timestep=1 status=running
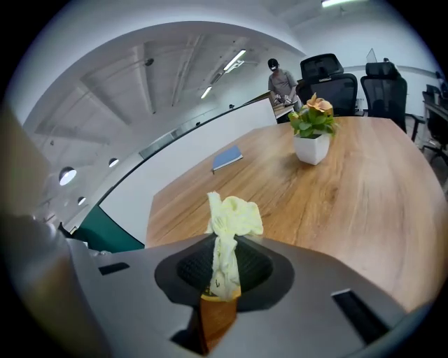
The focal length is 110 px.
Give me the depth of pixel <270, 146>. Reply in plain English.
The camera is 41.2cm from pixel <270, 146>.
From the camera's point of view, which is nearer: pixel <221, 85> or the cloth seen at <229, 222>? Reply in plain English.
The cloth seen at <229, 222> is closest.
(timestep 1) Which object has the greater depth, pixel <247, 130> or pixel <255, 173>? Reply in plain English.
Pixel <247, 130>, it's more distant.
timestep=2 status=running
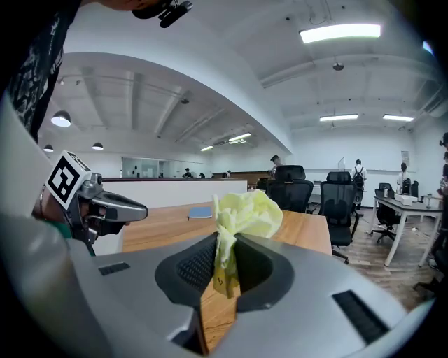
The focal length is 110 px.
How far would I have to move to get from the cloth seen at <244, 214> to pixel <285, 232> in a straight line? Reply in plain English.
About 48.7cm apart.
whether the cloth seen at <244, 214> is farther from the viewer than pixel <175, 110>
Nope.
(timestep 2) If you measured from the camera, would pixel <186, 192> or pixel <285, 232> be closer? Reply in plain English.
Pixel <285, 232> is closer.
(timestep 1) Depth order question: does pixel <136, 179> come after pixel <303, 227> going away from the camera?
Yep.
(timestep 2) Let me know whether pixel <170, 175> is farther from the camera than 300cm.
Yep.
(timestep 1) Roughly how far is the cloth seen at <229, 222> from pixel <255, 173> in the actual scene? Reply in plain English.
About 23.3cm, straight-line.
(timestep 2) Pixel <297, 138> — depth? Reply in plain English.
385.0cm.
